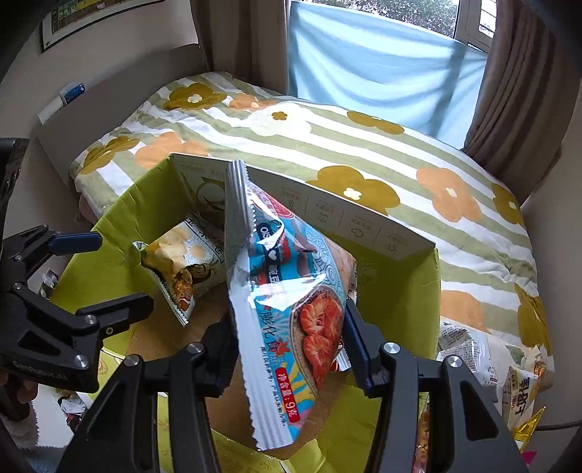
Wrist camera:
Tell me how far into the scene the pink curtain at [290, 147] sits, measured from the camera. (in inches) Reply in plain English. This photo doesn't show any pink curtain.
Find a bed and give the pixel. [363, 153]
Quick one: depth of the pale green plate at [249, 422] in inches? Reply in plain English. The camera can't see the pale green plate from here.
